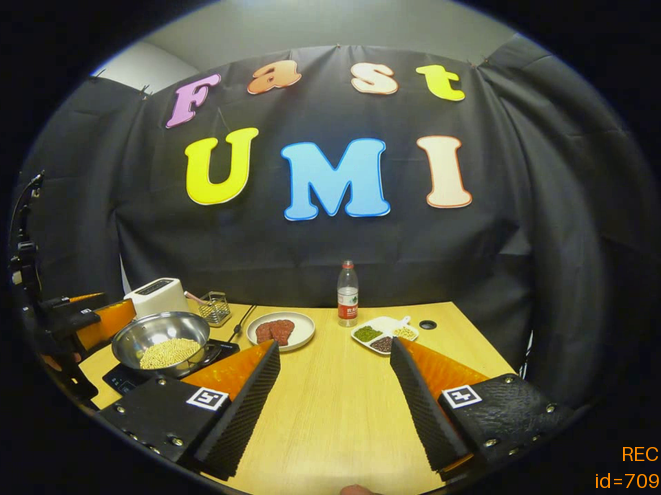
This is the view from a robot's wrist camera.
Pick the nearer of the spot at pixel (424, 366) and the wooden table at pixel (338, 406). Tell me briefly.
The spot at pixel (424, 366) is closer to the camera.
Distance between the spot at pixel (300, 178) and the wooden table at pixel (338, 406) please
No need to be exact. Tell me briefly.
It's about 0.73 m.
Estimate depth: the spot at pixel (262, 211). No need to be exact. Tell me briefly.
0.74 m, roughly.
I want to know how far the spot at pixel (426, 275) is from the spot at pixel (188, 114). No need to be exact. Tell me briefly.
My estimate is 1.28 m.
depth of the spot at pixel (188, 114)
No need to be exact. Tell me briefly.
About 0.67 m from the camera.
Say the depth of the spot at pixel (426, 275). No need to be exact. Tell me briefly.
Somewhere near 0.71 m.
